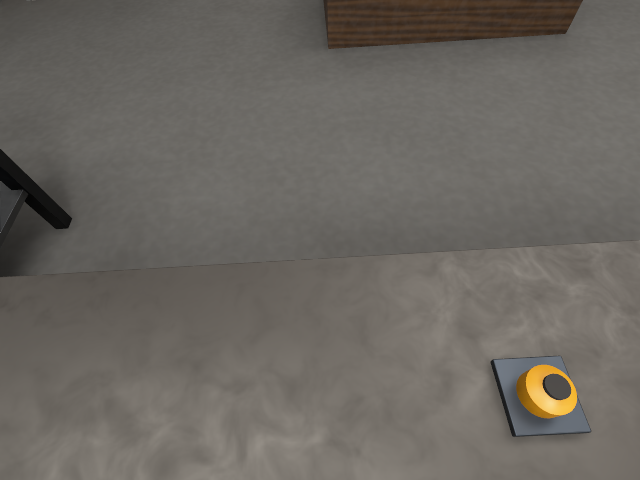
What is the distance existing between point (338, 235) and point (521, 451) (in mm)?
1238

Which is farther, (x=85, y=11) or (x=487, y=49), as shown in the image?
(x=85, y=11)

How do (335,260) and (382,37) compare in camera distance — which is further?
(382,37)

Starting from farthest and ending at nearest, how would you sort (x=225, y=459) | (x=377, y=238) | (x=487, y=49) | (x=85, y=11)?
1. (x=85, y=11)
2. (x=487, y=49)
3. (x=377, y=238)
4. (x=225, y=459)

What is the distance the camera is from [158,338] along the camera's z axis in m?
0.522

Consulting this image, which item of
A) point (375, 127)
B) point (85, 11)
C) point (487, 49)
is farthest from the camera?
point (85, 11)

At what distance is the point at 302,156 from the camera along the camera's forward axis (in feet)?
6.258

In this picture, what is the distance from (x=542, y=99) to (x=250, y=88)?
172.1 cm

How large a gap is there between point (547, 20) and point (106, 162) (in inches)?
111.97

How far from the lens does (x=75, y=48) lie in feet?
8.504

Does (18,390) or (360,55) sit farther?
(360,55)

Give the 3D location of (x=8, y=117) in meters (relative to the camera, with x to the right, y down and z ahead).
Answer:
(-1.880, -0.739, 2.189)

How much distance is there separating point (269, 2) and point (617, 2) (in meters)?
2.573

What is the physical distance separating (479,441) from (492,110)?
203.7 cm

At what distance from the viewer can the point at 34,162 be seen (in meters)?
1.965

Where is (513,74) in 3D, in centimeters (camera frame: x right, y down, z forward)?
(118.4, -101.3, 221.9)

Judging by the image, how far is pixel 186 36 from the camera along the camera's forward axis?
2.620 metres

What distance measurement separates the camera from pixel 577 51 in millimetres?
2324

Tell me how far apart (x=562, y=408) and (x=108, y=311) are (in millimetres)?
616

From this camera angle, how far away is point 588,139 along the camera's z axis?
6.203ft

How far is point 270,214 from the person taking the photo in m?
1.707

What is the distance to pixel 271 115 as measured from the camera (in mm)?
2100

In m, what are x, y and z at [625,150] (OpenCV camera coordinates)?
(1.548, -0.454, 1.838)
